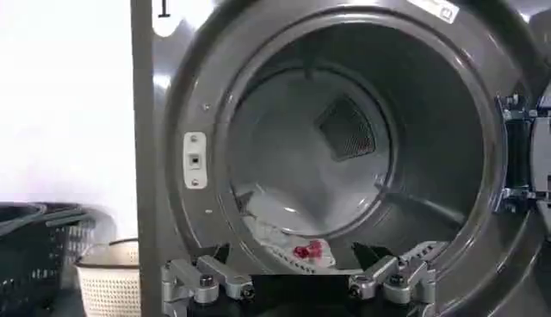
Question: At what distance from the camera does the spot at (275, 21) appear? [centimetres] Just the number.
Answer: 17.4

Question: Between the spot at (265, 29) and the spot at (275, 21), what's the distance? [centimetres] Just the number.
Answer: 0.8

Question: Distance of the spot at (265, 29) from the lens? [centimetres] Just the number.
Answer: 17.3

